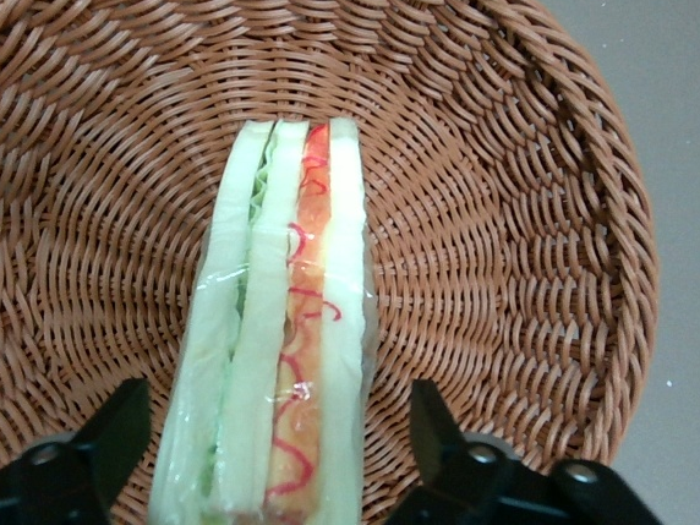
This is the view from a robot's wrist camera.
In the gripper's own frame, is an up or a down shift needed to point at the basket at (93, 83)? up
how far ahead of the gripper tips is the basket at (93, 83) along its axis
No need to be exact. 2 inches
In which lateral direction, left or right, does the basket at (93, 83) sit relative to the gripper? left
